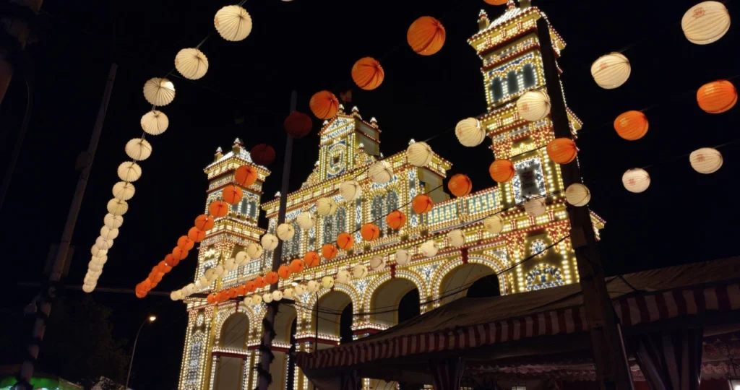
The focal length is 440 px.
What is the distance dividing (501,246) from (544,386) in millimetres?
5770

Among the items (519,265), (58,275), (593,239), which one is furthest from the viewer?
(519,265)

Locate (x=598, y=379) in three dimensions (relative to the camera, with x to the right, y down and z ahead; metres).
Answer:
(2.17, 1.75, 4.19)

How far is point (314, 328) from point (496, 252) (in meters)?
8.83

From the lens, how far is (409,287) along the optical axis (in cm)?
1775

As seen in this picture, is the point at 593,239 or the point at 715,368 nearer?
the point at 593,239

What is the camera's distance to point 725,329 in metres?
5.16

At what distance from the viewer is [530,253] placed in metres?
13.5

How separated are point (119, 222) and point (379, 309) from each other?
10.4 meters

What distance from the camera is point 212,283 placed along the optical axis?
78.3 ft

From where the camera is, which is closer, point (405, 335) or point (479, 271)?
point (405, 335)

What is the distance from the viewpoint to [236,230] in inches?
966

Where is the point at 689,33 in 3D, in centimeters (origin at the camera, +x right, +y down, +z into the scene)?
(400, -202, 552)

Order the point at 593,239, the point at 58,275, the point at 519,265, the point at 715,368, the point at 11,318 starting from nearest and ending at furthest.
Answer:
the point at 593,239 → the point at 58,275 → the point at 715,368 → the point at 519,265 → the point at 11,318

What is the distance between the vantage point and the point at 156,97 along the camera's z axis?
718 centimetres

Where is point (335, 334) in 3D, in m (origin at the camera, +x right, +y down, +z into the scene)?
(-1.52, 6.20, 19.56)

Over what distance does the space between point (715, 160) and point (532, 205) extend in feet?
13.8

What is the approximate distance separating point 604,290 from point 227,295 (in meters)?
17.9

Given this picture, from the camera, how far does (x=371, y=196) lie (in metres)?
19.0

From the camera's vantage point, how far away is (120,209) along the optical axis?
34.6 ft

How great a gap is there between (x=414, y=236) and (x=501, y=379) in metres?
7.68

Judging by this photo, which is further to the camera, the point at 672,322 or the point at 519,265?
the point at 519,265

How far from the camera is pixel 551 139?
535 inches
